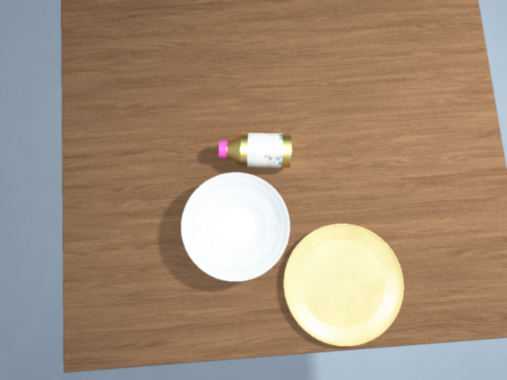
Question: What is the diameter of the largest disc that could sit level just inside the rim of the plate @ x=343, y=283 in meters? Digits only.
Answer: 0.203

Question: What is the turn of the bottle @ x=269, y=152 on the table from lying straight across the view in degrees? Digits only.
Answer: 1

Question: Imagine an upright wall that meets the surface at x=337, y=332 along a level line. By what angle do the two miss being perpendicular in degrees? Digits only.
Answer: 18

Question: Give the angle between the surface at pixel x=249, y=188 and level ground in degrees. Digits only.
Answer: 40

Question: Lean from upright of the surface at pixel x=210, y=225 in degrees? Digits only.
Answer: 55

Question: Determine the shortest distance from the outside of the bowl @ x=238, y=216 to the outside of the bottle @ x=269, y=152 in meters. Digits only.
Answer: 0.018

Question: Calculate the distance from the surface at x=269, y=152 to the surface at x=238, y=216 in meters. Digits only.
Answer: 0.129

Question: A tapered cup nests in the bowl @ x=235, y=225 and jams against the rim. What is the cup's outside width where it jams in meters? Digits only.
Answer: 0.178

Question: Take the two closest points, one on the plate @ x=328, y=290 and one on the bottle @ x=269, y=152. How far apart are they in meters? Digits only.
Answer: 0.118

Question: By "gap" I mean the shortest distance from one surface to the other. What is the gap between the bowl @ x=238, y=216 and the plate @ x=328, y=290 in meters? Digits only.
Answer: 0.034

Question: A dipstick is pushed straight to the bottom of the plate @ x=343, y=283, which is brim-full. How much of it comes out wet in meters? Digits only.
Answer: 0.012

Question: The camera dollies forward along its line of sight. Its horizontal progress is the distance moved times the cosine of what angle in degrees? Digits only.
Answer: 82

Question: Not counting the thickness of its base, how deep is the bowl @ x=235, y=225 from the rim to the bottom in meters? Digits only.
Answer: 0.046

